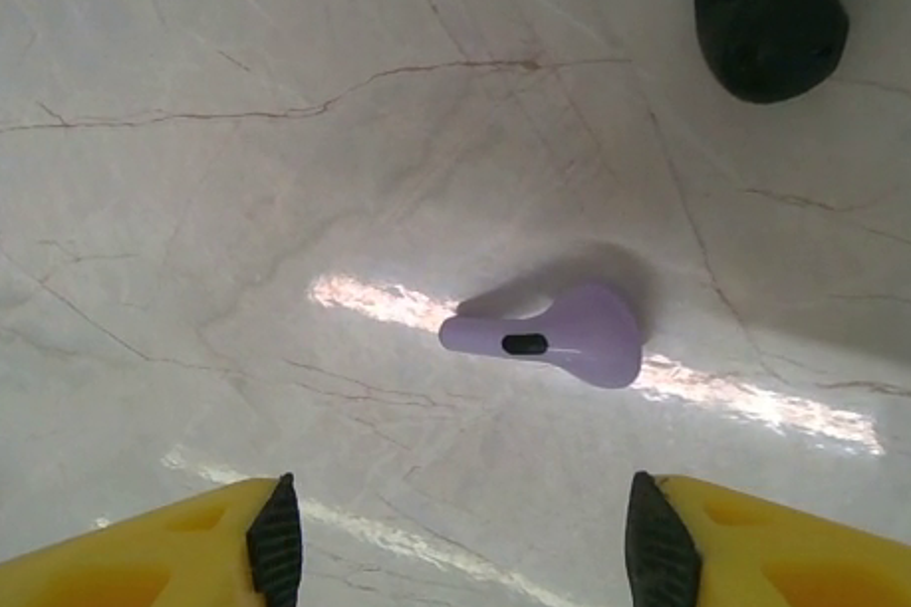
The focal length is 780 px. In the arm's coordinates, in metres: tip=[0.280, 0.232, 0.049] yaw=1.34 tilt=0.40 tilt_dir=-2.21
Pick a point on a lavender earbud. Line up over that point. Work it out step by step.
Lavender earbud: pixel (546, 334)
Going straight down, the gripper lands at: (549, 366)
Error right in the image ≈ 0.002 m
Error up in the image ≈ 0.012 m
Image right, in the arm's axes = (cos(yaw), sin(yaw)) = (cos(1.34), sin(1.34)) = (0.229, 0.973)
Image up, in the arm's axes = (-sin(yaw), cos(yaw)) = (-0.973, 0.229)
Move = error right · image right + error up · image up = 0.002 · (0.229, 0.973) + 0.012 · (-0.973, 0.229) = (-0.011, 0.005) m
Goal = tip + move = (0.280, 0.232) + (-0.011, 0.005) = (0.269, 0.237) m
Distance to move = √((-0.011)² + 0.005²) = 0.012 m
Lined up before the move (within 0.02 m)? 0.012 < 0.02, so yes
